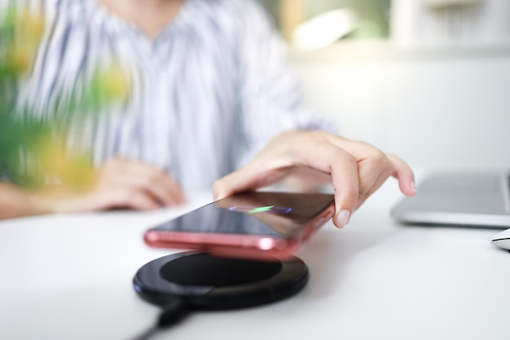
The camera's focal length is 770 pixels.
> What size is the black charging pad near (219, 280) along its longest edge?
9.5 cm
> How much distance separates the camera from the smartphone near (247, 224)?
42.3 cm
